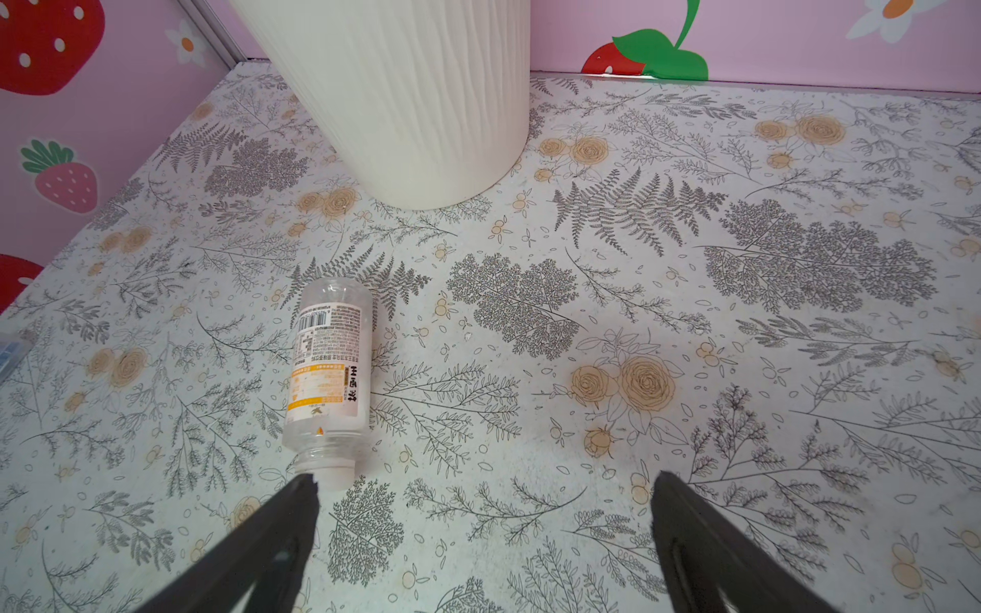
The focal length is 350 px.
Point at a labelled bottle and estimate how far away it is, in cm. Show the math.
Location: (325, 428)
Opposite edges: (319, 485), (342, 278)
Apparent span = sqrt((342 - 319)^2 + (485 - 278)^2) = 208 px
Physical span: about 14.6 cm
Depth = focal length * physical span / apparent span = 350 * 14.6 / 208 = 24.6 cm
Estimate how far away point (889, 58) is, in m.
0.344
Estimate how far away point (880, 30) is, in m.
0.332
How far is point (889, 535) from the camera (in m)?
0.200
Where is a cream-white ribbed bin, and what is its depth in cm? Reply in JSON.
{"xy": [406, 75], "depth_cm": 24.7}
